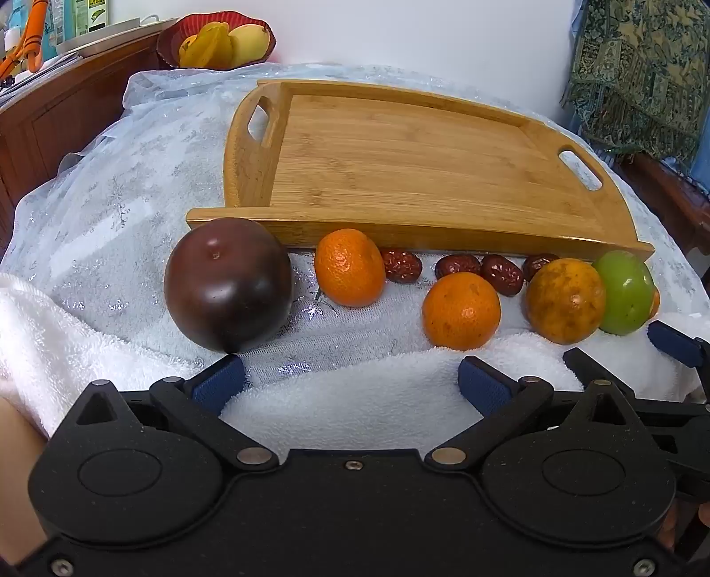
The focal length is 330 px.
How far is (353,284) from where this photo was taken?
6.09 inches

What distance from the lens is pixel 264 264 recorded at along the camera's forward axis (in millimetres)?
139

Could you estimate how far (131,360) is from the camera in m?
0.126

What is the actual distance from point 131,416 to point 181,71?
463mm

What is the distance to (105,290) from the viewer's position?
159 millimetres

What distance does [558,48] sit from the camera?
1.755 feet

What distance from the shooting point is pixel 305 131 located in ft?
0.886

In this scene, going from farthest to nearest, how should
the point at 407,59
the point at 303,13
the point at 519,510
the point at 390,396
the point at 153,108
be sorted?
the point at 407,59
the point at 303,13
the point at 153,108
the point at 390,396
the point at 519,510

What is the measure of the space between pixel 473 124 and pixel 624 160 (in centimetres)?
56.1

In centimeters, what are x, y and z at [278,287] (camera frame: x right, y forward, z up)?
(-3.3, 14.3, -0.3)

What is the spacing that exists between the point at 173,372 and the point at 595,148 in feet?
2.830

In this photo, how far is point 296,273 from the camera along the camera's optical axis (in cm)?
18.1

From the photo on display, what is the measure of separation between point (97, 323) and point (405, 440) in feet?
0.566

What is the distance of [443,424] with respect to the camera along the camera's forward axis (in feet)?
0.429

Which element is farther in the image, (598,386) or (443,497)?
(598,386)

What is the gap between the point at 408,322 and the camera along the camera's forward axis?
16.8 centimetres

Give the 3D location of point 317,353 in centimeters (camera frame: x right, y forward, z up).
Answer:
(-1.7, 15.3, -3.5)

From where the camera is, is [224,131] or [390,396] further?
[224,131]

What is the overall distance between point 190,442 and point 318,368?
0.090 meters

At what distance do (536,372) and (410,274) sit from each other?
0.283 feet

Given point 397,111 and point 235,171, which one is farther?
point 397,111

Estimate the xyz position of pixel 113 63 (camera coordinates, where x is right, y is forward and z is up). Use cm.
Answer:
(-34.6, 30.4, 31.3)

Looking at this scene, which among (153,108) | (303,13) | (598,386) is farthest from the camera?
(303,13)
